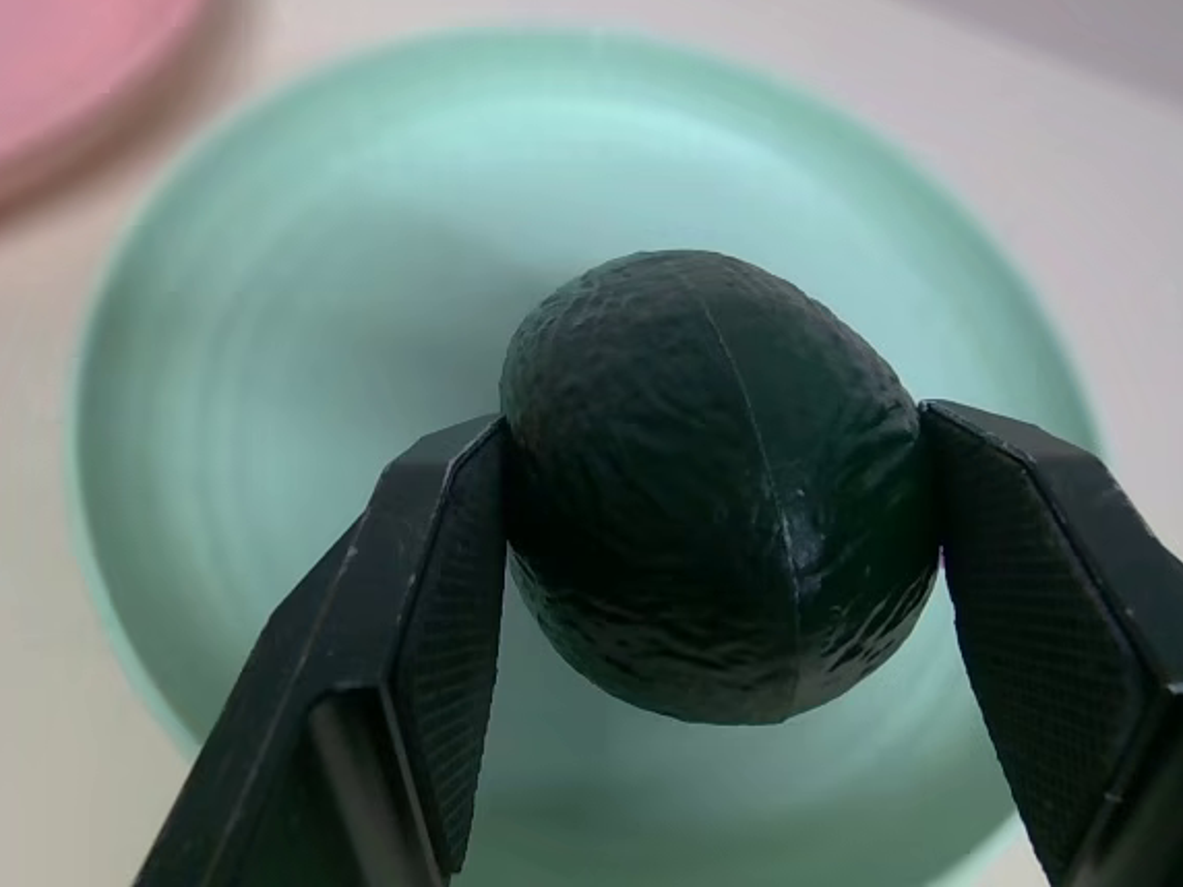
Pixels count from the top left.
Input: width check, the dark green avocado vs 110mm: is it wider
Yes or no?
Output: No.
